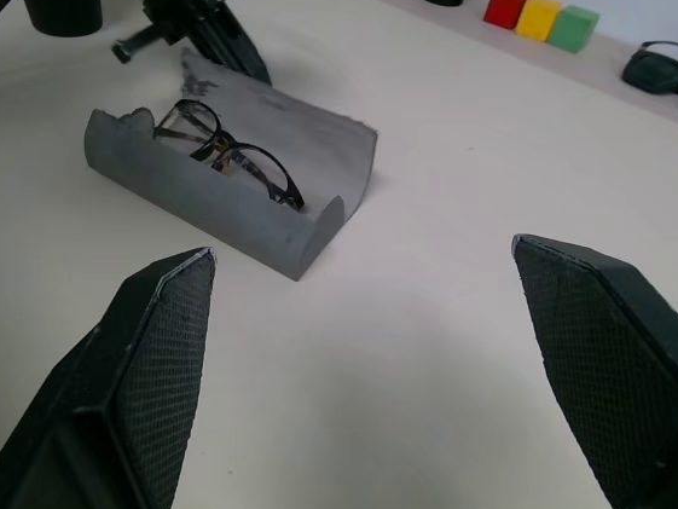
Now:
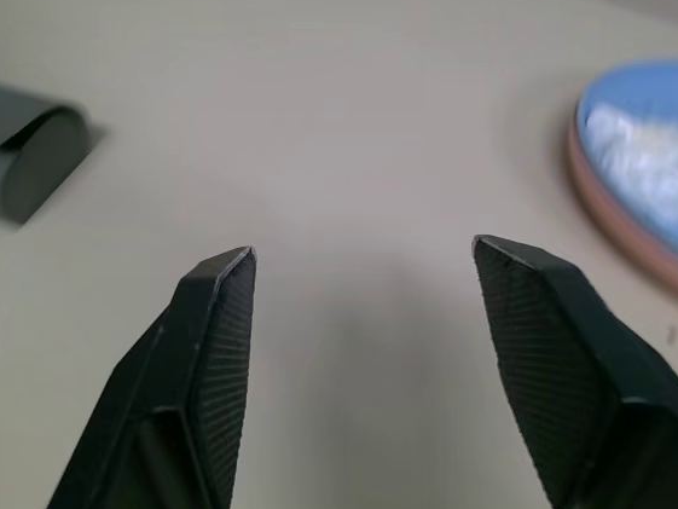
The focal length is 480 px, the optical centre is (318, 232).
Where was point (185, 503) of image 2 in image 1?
on the gripper
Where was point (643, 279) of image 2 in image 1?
out of view
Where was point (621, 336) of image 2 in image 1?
on the gripper
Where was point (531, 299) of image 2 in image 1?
on the gripper
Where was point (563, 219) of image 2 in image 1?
out of view
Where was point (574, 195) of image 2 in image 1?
out of view
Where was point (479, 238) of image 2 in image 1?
on the gripper
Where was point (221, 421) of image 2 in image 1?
on the gripper
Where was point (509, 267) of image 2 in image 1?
on the gripper
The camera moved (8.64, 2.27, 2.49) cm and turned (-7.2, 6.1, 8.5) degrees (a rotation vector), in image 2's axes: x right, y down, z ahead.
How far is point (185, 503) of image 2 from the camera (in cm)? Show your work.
Match in image 1: it moves with the camera, so can't triangulate
Estimated depth: about 6.3 cm
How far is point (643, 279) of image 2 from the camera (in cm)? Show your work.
Match in image 1: out of view, so can't triangulate
Estimated depth: about 22.4 cm
